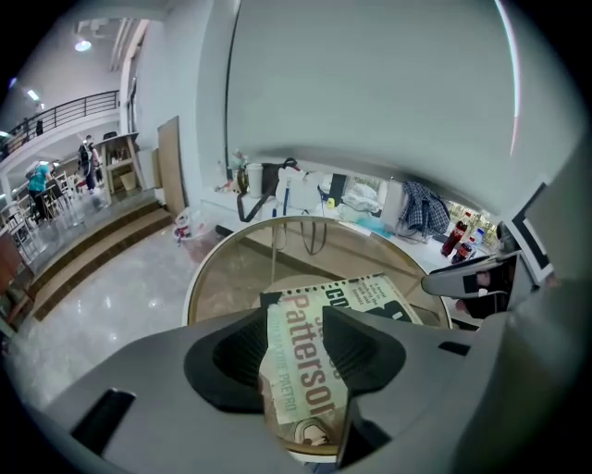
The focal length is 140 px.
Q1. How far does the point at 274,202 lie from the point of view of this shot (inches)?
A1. 30 in

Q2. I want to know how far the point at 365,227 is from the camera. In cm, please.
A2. 61 cm

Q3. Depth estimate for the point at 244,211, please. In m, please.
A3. 0.82 m

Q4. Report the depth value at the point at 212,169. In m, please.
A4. 0.98 m

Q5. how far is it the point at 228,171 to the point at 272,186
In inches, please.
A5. 23 in

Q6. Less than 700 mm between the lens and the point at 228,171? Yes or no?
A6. no

